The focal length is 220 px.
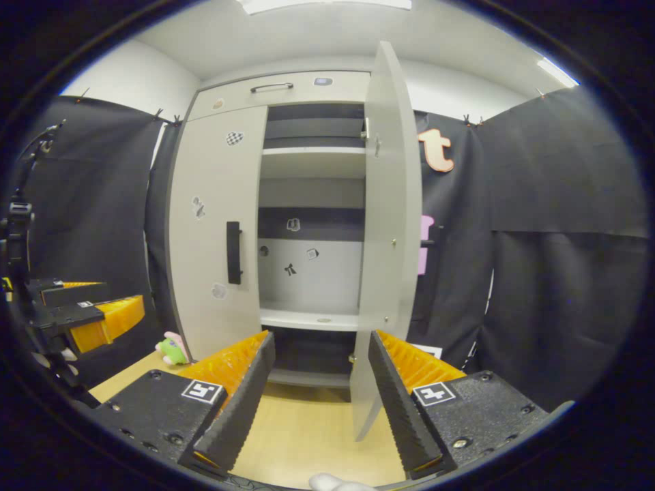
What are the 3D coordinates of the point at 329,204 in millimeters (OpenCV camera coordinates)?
(7, -168, 771)

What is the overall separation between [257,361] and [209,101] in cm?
70.2

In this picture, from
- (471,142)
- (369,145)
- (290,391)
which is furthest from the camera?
(471,142)

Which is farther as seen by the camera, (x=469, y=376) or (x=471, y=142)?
(x=471, y=142)

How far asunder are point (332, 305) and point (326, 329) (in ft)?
0.889

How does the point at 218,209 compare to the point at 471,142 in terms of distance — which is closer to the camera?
the point at 218,209

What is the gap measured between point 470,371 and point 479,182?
125.0cm

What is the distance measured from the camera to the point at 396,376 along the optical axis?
85mm

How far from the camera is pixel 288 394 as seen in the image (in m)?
0.584

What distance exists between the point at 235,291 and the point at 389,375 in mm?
451

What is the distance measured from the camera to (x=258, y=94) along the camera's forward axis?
1.384ft

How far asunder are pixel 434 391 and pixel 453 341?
1.253 meters

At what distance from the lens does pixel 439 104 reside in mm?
903

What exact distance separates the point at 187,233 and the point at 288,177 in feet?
1.368

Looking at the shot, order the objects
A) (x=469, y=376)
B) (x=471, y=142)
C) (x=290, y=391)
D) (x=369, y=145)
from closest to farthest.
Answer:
(x=469, y=376) < (x=369, y=145) < (x=290, y=391) < (x=471, y=142)

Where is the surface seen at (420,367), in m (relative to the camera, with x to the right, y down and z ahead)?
(0.049, 0.071, 0.089)

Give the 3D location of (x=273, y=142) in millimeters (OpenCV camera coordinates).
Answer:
(-200, -448, 731)

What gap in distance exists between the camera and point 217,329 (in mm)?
483

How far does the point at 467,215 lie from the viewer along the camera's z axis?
36.10 inches

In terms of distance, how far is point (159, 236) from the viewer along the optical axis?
0.895 metres

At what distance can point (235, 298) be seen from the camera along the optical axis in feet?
1.534

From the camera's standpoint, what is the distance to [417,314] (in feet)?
3.211

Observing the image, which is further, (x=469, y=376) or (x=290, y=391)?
(x=290, y=391)
